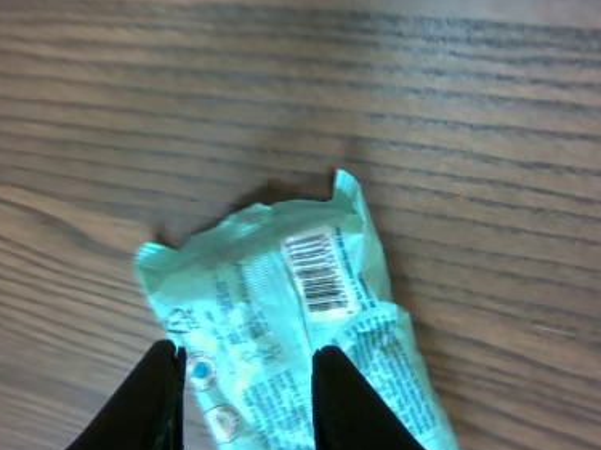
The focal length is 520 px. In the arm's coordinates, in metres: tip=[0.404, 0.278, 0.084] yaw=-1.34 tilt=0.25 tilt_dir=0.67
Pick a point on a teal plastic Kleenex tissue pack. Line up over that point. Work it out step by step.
Teal plastic Kleenex tissue pack: at (270, 292)
Going straight down, the gripper lands at: (288, 248)
Error right in the picture ≈ -0.006 m
Error up in the picture ≈ -0.015 m
Picture right, in the arm's axes = (cos(yaw), sin(yaw)) = (cos(-1.34), sin(-1.34)) = (0.229, -0.973)
Picture up, in the arm's axes = (-sin(yaw), cos(yaw)) = (0.973, 0.229)
Move = error right × picture right + error up × picture up = -0.006 × (0.229, -0.973) + (-0.015) × (0.973, 0.229) = (-0.016, 0.002) m
New position = tip + move = (0.404, 0.278) + (-0.016, 0.002) = (0.388, 0.280) m
Distance to move = √((-0.016)² + 0.002²) = 0.016 m
Already lined up (within 0.02 m)? 0.016 < 0.02, so yes
